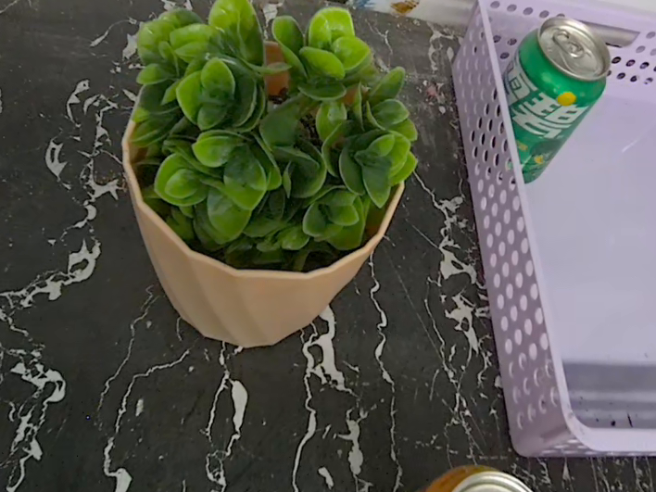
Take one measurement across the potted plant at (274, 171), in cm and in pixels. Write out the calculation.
Physical size: about 13.0 cm
Edge pixels: (128, 155), (402, 185)
Apparent size = sqrt((402 - 128)^2 + (185 - 155)^2) = 276 px
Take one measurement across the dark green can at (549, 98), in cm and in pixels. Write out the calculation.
Physical size: about 6.1 cm
Edge pixels: (508, 67), (579, 121)
Apparent size = sqrt((579 - 508)^2 + (121 - 67)^2) = 89 px
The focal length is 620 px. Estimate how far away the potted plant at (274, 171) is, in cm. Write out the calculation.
Depth = focal length * physical size / apparent size = 620 * 13.0 / 276 = 29.2 cm
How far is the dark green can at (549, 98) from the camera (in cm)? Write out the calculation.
Depth = focal length * physical size / apparent size = 620 * 6.1 / 89 = 42.5 cm
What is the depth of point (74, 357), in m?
0.351
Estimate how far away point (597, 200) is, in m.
0.518
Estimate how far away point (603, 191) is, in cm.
52.4
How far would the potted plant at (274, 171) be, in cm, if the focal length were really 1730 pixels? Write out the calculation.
Depth = focal length * physical size / apparent size = 1730 * 13.0 / 276 = 81.5 cm
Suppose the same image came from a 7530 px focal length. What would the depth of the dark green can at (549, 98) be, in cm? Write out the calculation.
Depth = focal length * physical size / apparent size = 7530 * 6.1 / 89 = 516.1 cm
